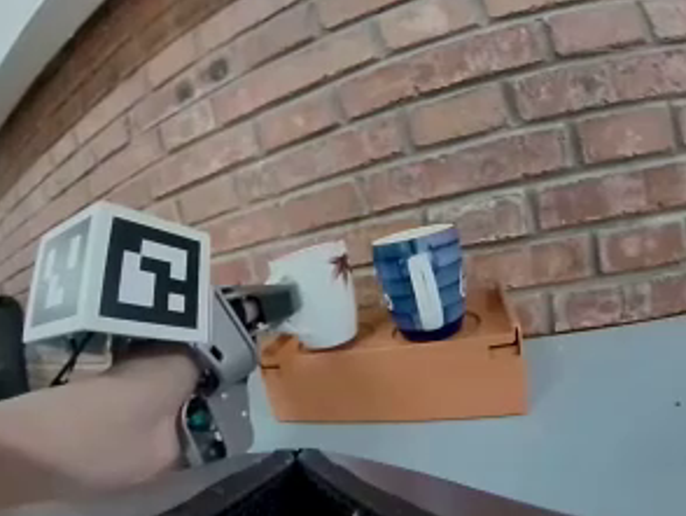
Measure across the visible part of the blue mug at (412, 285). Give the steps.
Actual span ≈ 6.7 cm
Endpoints: (382, 290), (463, 278)
Apparent span = √((463 − 382)² + (290 − 278)²) = 82 px
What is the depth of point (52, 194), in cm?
72.1
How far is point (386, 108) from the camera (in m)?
0.374
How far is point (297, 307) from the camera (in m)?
0.291
